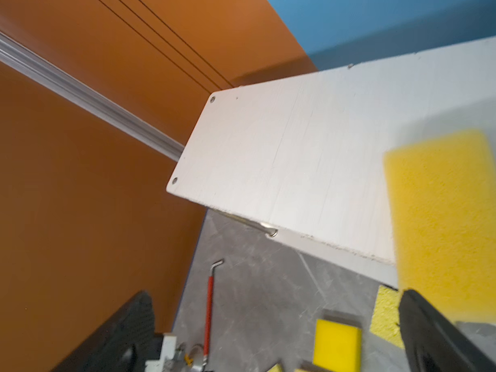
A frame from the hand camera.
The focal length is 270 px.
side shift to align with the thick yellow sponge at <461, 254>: right: 11 centimetres
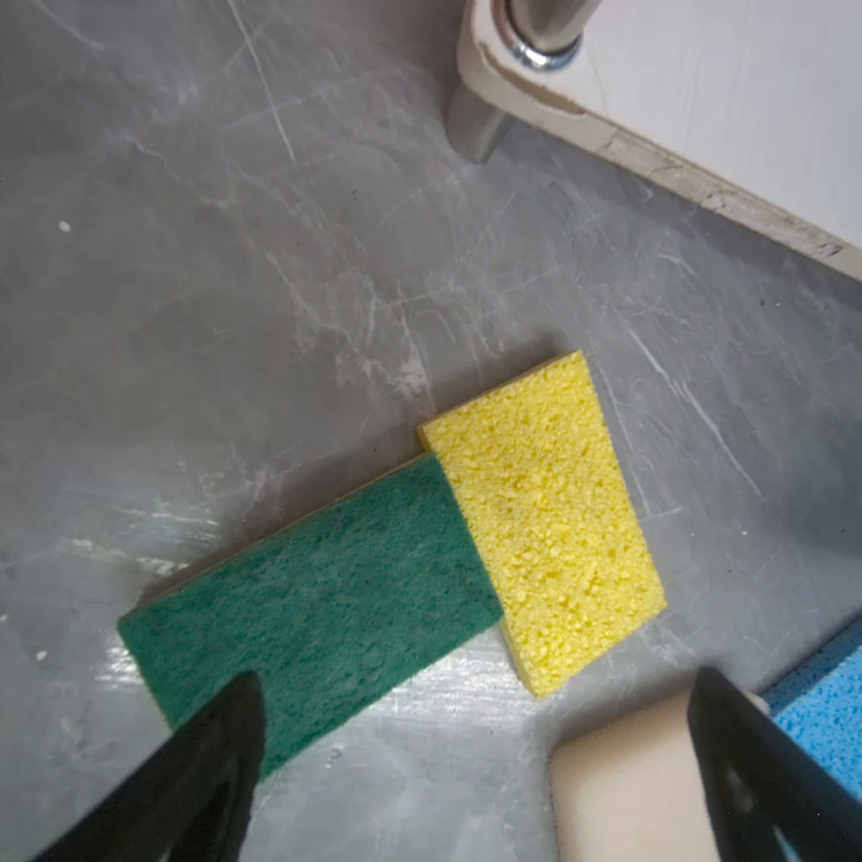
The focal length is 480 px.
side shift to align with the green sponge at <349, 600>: left: 5 centimetres
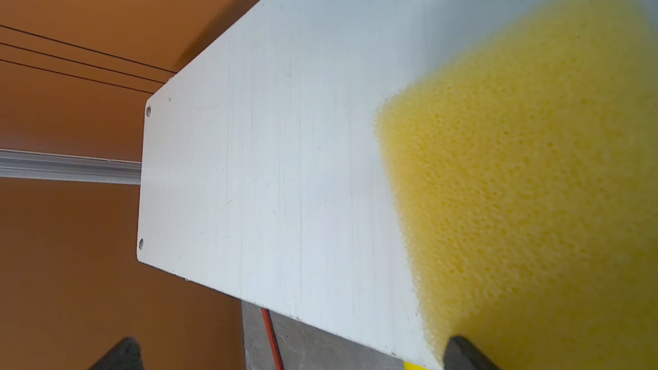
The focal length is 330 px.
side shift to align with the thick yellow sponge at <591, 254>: right: 8 centimetres
